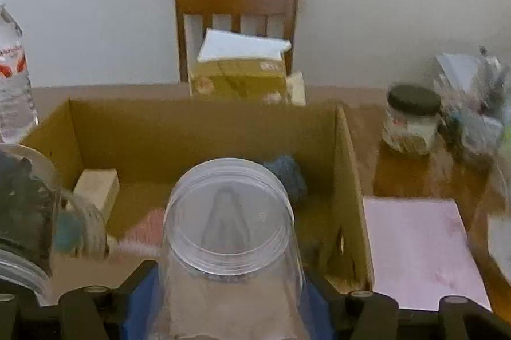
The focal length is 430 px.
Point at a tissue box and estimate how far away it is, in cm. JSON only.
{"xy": [259, 79], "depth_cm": 56.3}
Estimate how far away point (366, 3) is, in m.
1.216
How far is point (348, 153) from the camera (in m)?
0.334
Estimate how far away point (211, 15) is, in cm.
126.4
